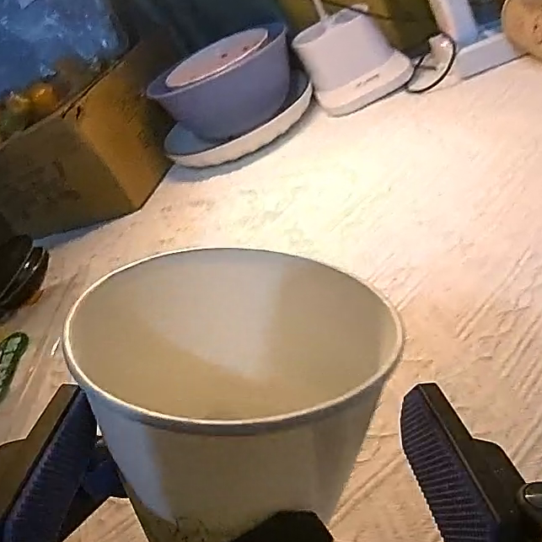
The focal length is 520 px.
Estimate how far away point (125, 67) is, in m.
0.535
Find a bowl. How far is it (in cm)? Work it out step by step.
Location: (229, 101)
Edges: (173, 118), (287, 57)
Size in the image = √((287 - 173)² + (118 - 57)²) = 129 px
Actual size ≈ 13.1 cm
Depth = focal length · actual size / size in the image = 520 · 13.1 / 129 = 52.8 cm
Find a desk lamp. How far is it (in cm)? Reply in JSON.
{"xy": [346, 56], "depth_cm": 49.7}
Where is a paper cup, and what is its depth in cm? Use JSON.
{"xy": [229, 371], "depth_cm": 14.2}
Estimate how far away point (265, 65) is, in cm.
47.8
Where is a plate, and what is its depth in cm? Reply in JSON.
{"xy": [187, 150], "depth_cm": 54.6}
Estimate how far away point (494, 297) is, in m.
0.243
